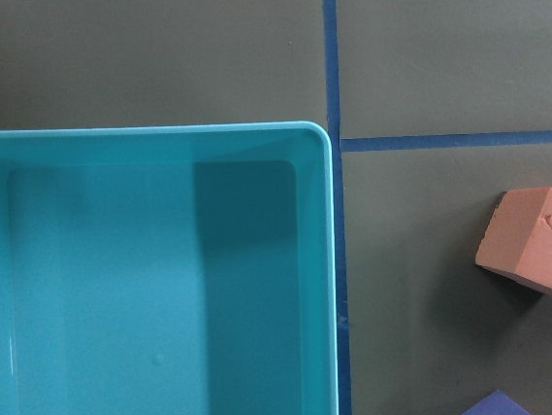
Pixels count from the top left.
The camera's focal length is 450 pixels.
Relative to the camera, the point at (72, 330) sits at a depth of 34 centimeters.
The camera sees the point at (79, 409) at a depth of 34 centimeters.
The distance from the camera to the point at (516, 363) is 36 centimeters.
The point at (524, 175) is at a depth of 36 centimeters.
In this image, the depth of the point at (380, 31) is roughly 35 centimeters.
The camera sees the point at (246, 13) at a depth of 35 centimeters.
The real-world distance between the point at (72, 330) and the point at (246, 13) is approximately 28 centimeters.
